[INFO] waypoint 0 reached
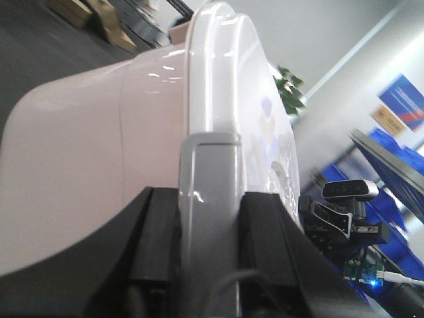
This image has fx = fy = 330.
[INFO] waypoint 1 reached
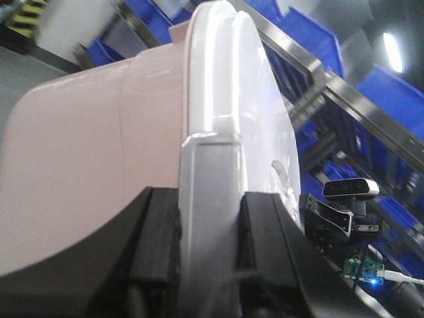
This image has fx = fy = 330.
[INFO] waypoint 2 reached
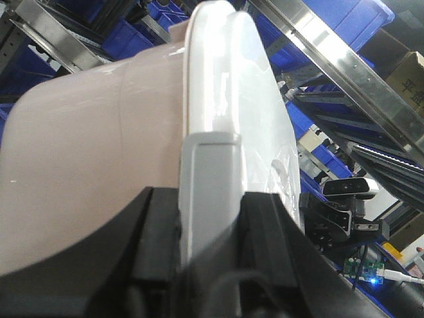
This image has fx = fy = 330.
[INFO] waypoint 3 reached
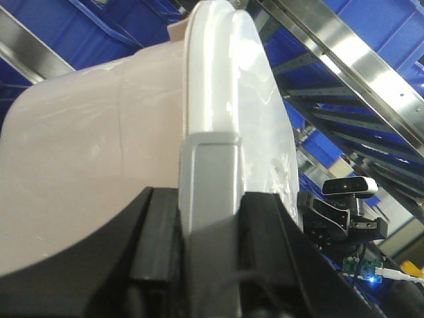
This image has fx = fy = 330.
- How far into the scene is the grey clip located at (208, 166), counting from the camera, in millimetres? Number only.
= 94
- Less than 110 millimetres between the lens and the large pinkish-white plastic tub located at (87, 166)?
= No.
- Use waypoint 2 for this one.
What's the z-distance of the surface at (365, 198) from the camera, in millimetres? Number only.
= 437
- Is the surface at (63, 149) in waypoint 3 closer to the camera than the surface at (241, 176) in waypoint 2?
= No.
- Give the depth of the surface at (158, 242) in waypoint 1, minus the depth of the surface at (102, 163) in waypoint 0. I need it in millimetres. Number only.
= -86
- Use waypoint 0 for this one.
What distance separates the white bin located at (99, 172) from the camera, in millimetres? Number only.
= 169
